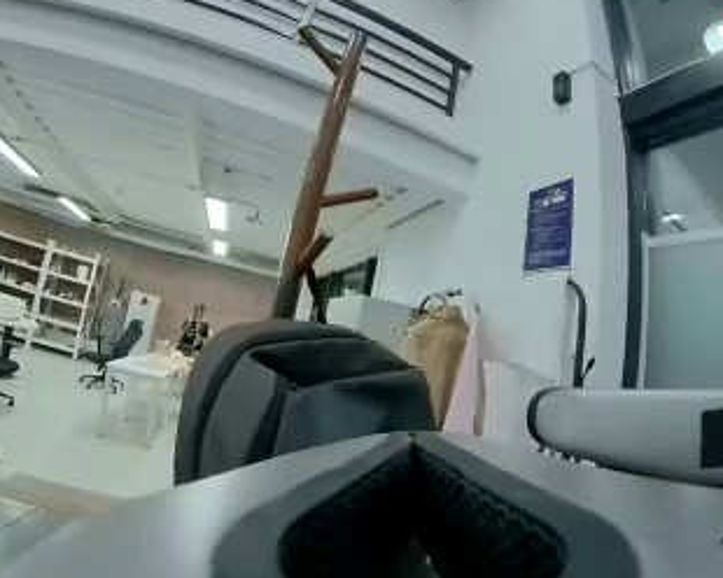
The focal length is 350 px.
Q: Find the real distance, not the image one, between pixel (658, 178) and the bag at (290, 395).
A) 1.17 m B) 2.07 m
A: B
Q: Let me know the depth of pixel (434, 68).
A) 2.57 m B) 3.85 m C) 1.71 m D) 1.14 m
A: A
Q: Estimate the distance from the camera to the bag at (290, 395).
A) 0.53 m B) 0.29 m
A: B
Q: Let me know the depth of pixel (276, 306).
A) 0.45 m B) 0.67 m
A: A
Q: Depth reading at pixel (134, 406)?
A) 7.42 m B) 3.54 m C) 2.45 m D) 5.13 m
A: B
